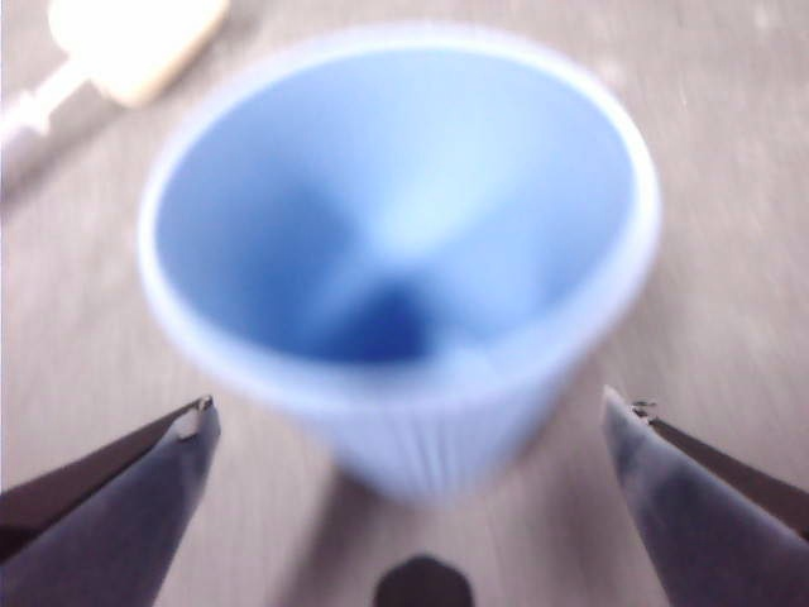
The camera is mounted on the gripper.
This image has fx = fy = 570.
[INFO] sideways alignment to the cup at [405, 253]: 0.1 inches to the left
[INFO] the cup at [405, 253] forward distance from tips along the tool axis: 1.1 inches
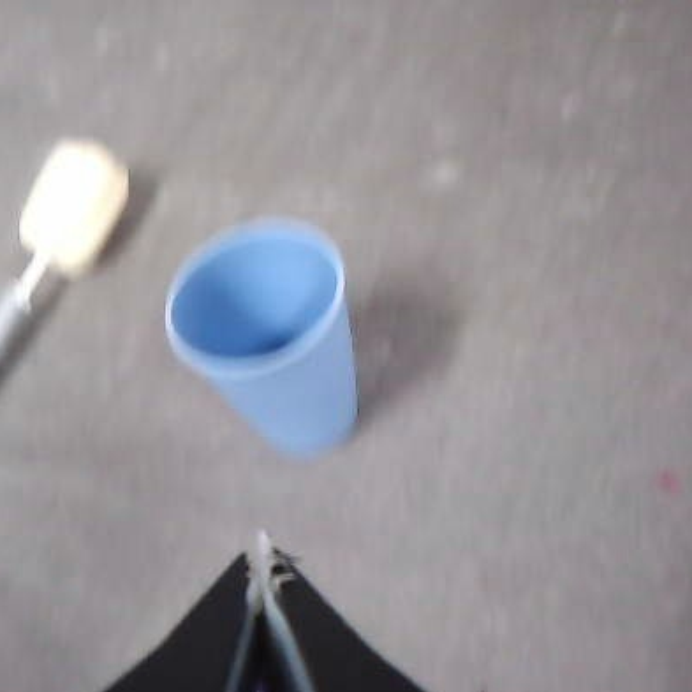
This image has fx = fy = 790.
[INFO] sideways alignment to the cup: 0.2 inches to the right
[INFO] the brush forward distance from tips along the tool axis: 15.4 inches
